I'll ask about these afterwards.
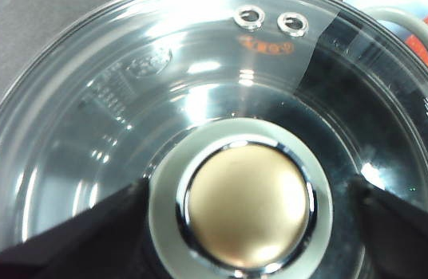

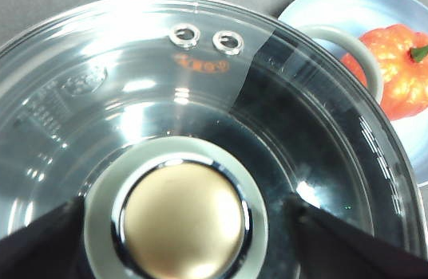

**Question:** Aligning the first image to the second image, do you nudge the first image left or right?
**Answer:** Left

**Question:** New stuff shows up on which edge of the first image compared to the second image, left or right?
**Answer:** Left

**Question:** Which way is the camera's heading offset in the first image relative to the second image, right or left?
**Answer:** Left

